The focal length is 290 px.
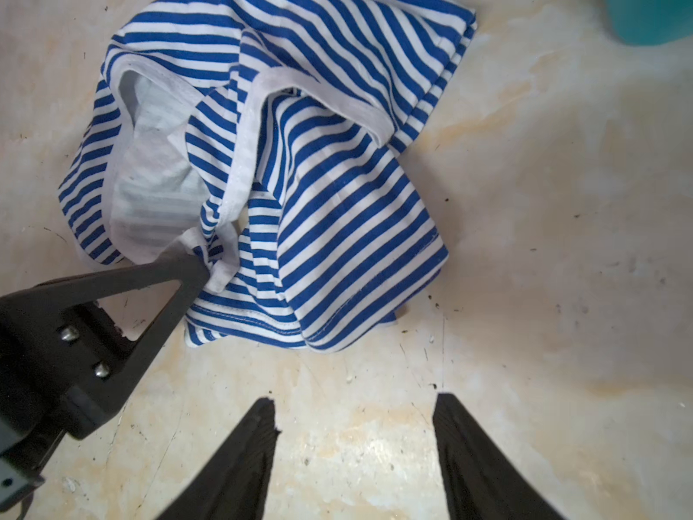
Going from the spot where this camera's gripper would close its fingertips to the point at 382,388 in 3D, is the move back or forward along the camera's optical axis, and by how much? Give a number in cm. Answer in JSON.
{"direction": "forward", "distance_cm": 7.0}

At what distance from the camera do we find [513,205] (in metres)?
0.147

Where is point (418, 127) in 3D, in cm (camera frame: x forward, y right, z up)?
(16.6, 4.1, 7.1)

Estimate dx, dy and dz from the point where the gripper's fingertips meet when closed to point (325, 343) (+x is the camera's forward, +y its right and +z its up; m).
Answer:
(0.046, -0.011, 0.012)

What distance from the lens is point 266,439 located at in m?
0.094

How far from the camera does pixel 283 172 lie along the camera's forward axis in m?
0.156

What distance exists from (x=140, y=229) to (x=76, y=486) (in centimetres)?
23.4

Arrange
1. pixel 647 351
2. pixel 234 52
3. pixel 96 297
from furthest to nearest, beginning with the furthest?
pixel 234 52, pixel 96 297, pixel 647 351

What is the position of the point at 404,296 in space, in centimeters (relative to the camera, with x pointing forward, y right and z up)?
(14.2, 2.9, -1.6)

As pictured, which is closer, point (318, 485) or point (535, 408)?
point (535, 408)

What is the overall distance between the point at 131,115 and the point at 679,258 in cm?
30.9

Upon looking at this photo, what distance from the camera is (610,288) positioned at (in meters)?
0.130

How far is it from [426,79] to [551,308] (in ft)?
0.421

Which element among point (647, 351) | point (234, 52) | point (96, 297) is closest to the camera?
point (647, 351)

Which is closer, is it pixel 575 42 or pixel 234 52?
pixel 575 42

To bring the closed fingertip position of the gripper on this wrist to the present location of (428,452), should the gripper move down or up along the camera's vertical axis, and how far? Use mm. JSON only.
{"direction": "down", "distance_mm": 45}

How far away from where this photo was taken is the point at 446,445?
0.304ft

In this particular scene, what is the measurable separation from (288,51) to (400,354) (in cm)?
16.4

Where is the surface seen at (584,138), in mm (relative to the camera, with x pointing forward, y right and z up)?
(137, 114, 54)

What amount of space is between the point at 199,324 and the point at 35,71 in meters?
0.377

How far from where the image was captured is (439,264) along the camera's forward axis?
14.2 cm

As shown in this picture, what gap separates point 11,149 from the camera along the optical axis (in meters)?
0.346

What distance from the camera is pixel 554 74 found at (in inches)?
5.65

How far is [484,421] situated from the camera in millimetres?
145

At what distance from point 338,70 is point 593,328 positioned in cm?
17.0

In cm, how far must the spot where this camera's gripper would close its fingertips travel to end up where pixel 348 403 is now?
8.2
